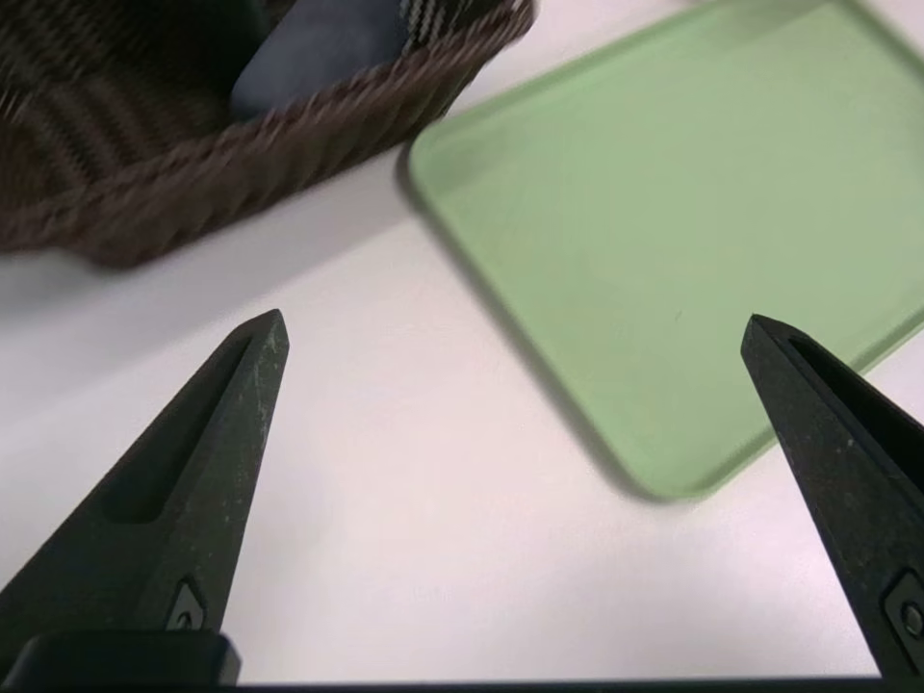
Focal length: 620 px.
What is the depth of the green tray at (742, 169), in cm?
41.0
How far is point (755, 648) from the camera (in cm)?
30.1
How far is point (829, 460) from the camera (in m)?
0.097
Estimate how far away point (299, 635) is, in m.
0.286
